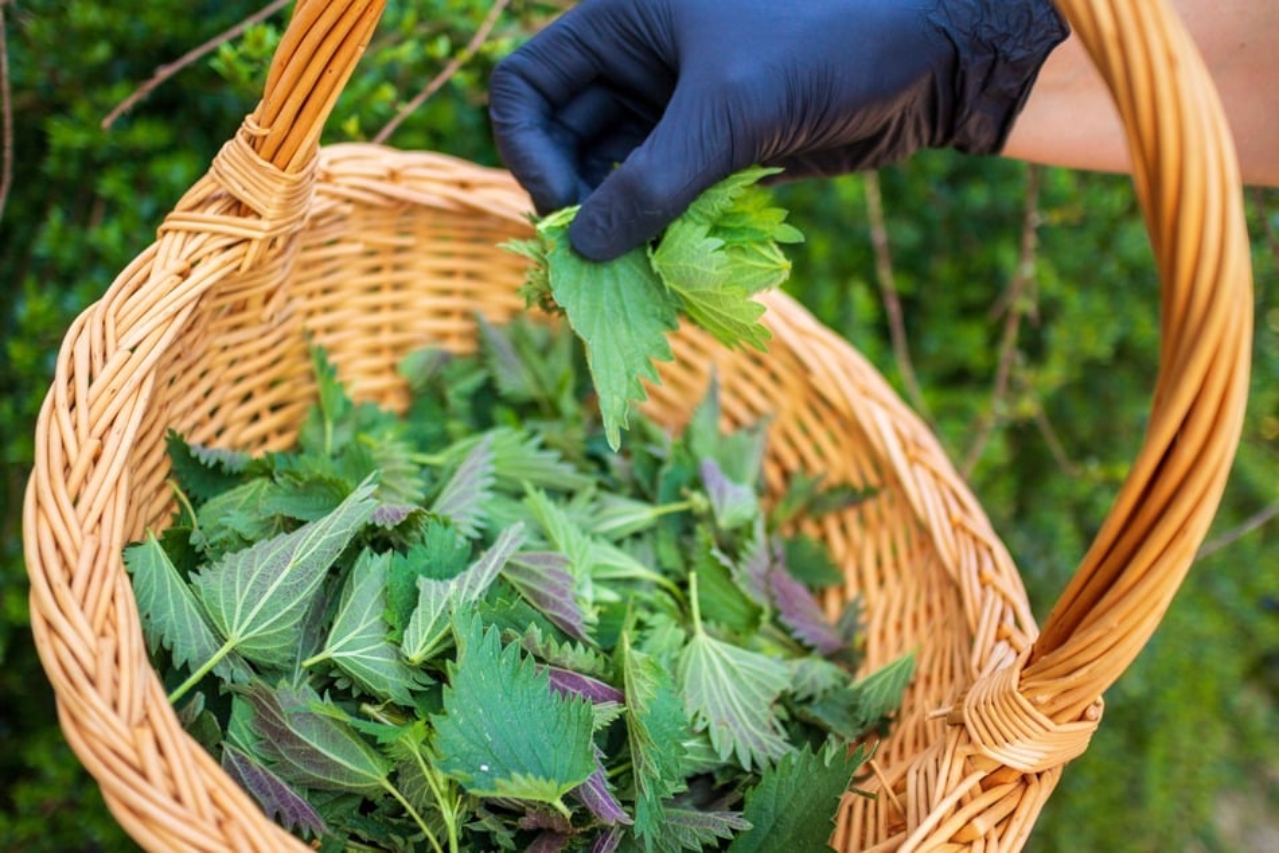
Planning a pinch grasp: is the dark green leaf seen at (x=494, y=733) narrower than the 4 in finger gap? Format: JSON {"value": true}
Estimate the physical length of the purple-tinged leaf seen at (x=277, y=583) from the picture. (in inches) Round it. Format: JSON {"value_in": 3}
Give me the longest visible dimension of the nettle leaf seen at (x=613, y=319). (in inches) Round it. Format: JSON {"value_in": 3}
